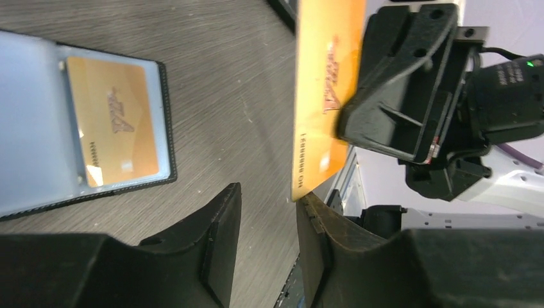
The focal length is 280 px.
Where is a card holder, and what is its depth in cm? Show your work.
Position in the image: (87, 144)
Edges: (88, 49), (88, 199)
Apparent size = 199 - 49 = 150 px
Physical size ≈ 10.1 cm
Depth = focal length * physical size / apparent size = 280 * 10.1 / 150 = 18.9 cm
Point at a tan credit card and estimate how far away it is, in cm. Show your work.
Position in the image: (108, 85)
Edges: (104, 61), (125, 180)
Apparent size = sqrt((125 - 104)^2 + (180 - 61)^2) = 121 px
Physical size ≈ 8.5 cm
Depth = focal length * physical size / apparent size = 280 * 8.5 / 121 = 19.7 cm
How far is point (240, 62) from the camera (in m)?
0.346
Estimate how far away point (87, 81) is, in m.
0.182
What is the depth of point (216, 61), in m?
0.307
